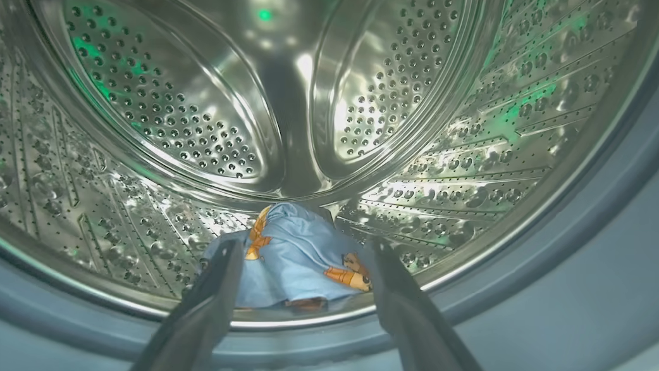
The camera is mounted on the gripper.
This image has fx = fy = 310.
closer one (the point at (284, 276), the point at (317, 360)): The point at (317, 360)
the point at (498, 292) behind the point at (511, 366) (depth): 2.1 centimeters
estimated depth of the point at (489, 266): 17.6 centimeters
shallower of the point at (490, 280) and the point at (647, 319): The point at (647, 319)
